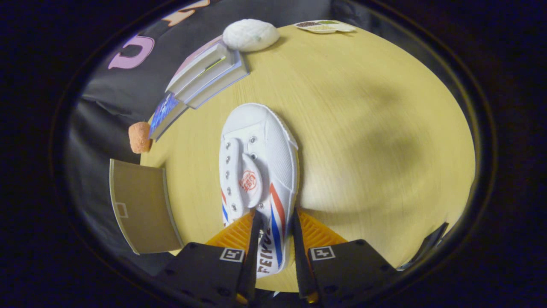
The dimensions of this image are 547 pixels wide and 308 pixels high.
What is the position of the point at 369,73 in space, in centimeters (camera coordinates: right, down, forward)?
(14.8, -15.7, 14.3)

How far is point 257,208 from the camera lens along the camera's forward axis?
0.14 metres

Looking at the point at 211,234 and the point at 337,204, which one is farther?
the point at 211,234

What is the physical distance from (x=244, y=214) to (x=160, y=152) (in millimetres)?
422

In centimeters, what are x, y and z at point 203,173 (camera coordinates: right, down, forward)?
(-13.3, 2.9, 23.0)

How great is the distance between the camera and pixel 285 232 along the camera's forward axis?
116 millimetres

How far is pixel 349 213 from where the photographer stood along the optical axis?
0.439ft

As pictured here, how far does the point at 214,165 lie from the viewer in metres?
0.22

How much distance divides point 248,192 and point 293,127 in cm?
10.7

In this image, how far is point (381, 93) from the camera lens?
13.5 centimetres

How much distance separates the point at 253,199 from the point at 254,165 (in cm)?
3.9

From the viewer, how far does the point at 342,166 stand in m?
0.15

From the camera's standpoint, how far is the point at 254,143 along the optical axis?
14.5 cm

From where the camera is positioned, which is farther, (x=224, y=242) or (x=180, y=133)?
(x=180, y=133)

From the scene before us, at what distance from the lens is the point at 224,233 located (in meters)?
0.09

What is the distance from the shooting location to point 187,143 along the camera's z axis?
0.27 meters

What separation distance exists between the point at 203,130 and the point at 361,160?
10.98 inches

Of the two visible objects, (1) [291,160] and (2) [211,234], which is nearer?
(1) [291,160]

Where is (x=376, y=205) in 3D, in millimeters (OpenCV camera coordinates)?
(114, 60, 123)

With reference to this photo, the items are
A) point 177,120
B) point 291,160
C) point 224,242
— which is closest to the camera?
point 224,242

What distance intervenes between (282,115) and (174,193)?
318mm

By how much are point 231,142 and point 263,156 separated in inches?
1.73

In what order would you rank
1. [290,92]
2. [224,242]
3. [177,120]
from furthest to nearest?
[177,120]
[290,92]
[224,242]
